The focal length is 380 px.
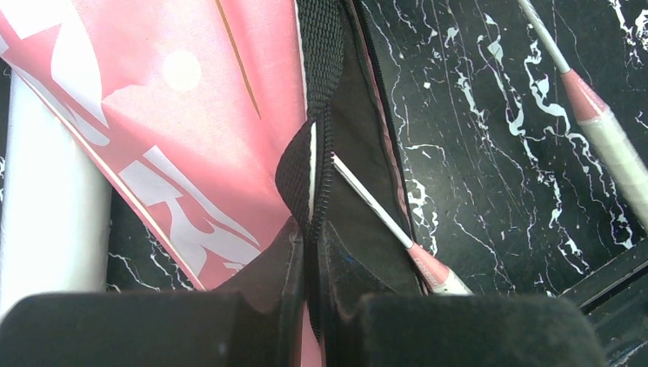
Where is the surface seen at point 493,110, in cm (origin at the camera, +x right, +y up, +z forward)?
(16.5, 7.1, 36.8)

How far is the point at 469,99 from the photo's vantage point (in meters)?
0.363

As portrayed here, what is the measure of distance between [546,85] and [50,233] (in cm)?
44.8

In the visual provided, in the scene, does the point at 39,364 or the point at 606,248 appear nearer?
the point at 39,364

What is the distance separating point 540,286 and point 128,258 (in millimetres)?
396

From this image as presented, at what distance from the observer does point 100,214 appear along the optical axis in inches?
11.01

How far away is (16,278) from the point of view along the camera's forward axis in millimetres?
246

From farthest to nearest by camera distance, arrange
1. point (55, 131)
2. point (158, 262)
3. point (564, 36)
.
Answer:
1. point (564, 36)
2. point (158, 262)
3. point (55, 131)

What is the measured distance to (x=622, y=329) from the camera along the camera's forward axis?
1.350ft

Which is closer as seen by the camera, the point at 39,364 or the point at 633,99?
the point at 39,364

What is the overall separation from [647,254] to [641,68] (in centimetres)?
19.9

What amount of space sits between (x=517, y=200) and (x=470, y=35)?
168 mm

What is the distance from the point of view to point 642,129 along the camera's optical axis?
1.318 feet

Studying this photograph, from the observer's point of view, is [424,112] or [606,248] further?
[606,248]

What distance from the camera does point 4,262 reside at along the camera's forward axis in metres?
0.246

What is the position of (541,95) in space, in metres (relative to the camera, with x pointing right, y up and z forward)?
(0.216, 0.088, 0.377)

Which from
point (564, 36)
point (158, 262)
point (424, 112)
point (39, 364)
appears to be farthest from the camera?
point (564, 36)

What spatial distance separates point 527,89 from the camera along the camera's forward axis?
0.374 meters

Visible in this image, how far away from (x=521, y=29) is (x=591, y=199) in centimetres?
19.0

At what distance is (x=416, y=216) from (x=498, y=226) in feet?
0.290

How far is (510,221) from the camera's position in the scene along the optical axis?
37.8 centimetres

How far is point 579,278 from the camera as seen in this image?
396 mm

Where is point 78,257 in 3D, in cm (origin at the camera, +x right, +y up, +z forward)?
(-17.7, -5.4, 26.6)
